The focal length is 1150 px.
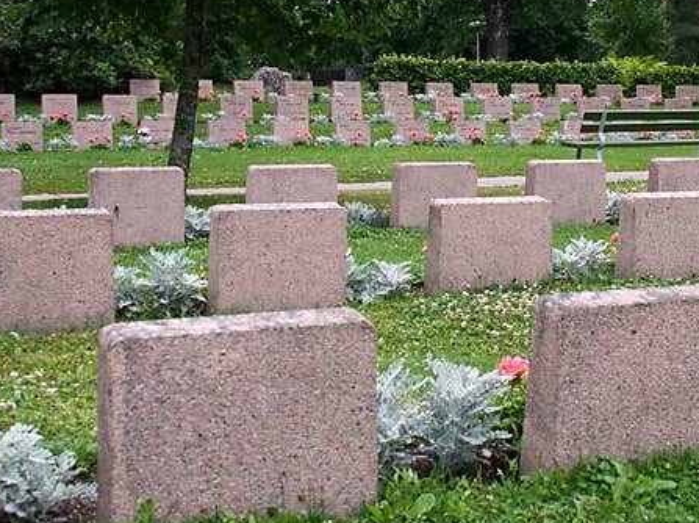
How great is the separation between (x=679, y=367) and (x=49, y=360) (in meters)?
3.54

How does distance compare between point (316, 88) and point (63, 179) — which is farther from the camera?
point (316, 88)

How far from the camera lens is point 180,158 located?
13.8 metres

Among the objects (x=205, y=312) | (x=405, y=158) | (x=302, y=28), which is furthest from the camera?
(x=405, y=158)

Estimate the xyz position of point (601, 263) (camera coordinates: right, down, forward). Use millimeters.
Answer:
(2000, 18, 9057)

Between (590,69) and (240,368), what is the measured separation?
29.9m

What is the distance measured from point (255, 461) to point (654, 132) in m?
14.0

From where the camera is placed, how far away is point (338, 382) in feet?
13.3

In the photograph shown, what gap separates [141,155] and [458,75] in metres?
13.8

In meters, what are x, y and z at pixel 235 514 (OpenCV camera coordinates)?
(-0.39, 0.86, 3.96)

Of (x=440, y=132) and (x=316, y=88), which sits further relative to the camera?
(x=316, y=88)

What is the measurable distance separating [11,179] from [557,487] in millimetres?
6851

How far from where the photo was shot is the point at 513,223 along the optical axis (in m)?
8.35

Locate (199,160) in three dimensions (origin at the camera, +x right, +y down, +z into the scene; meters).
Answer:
(-2.32, -1.57, 17.88)

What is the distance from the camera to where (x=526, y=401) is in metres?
4.62

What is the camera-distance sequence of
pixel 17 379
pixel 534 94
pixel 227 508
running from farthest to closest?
pixel 534 94 > pixel 17 379 > pixel 227 508

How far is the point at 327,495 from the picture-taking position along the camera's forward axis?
13.5ft

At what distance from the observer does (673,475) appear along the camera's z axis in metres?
4.43

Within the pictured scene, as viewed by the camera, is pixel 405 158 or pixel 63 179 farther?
pixel 405 158

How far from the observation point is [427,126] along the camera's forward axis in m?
22.6

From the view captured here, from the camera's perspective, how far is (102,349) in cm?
379

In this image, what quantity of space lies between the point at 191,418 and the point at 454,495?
102 centimetres

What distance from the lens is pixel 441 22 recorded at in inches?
1854
